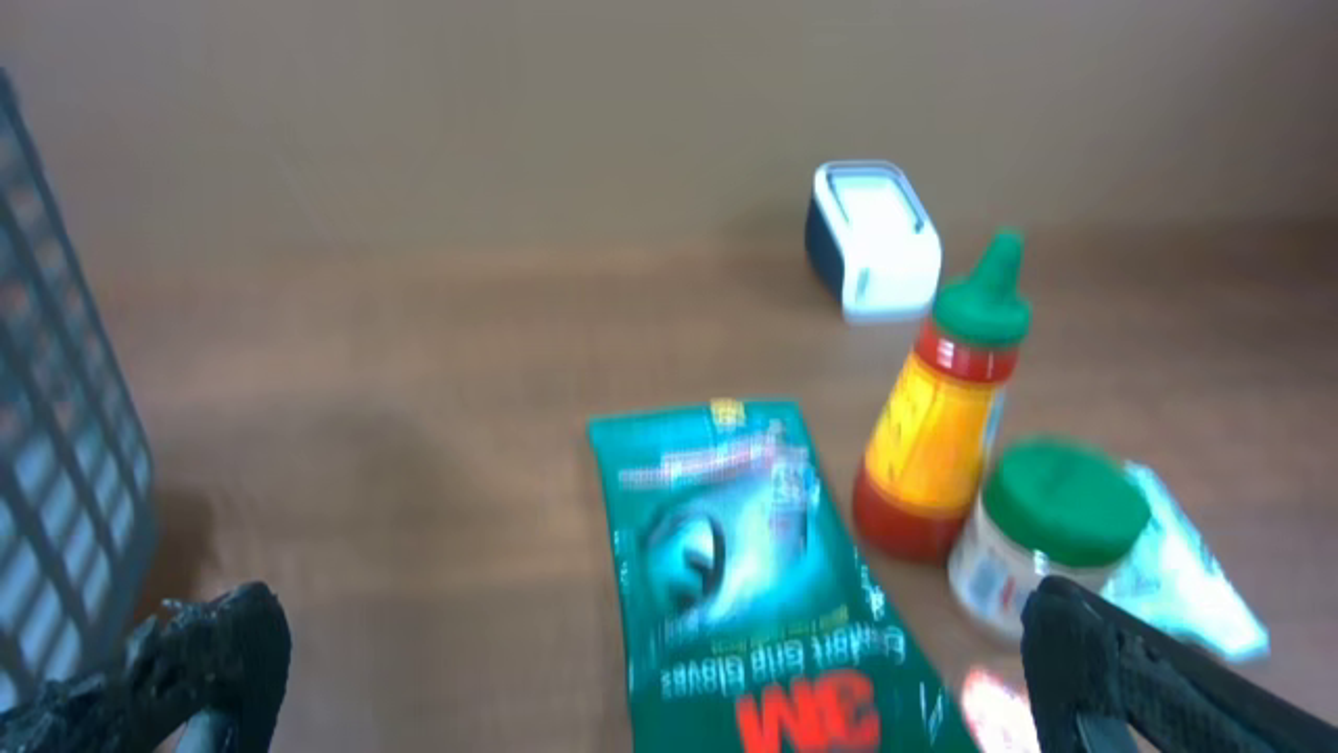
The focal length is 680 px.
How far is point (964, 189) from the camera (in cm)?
70.5
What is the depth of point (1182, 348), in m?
0.555
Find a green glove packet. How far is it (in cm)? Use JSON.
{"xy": [778, 666], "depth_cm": 29.4}
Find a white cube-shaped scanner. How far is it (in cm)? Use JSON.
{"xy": [870, 237], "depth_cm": 56.0}
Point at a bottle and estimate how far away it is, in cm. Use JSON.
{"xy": [927, 452], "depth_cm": 33.1}
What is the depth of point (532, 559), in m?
0.366
